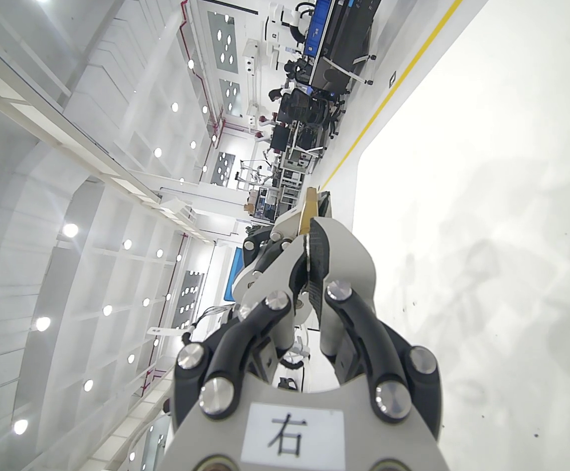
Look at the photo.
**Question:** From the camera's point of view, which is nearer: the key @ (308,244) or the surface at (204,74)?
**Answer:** The key @ (308,244)

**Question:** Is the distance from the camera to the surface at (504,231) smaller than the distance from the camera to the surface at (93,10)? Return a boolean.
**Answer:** True

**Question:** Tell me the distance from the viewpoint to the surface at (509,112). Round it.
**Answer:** About 0.2 metres

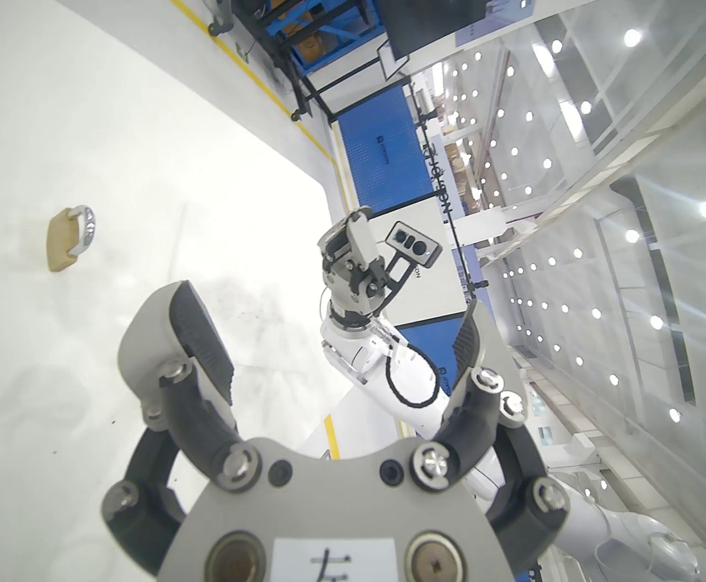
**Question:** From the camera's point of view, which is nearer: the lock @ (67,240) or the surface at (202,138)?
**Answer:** The lock @ (67,240)

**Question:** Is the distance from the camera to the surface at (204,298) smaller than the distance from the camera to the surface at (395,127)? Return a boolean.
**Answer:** True

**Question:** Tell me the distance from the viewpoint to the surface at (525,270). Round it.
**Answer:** About 5.5 metres

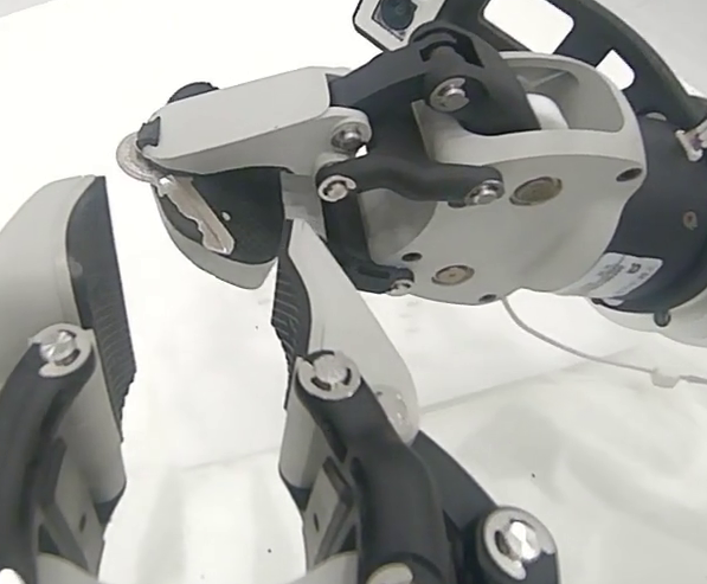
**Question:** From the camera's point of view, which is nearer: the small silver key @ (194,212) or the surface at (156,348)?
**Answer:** The small silver key @ (194,212)

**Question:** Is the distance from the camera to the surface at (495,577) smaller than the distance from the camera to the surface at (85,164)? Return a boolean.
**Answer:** True

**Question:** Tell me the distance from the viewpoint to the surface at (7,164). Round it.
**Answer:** About 0.3 metres

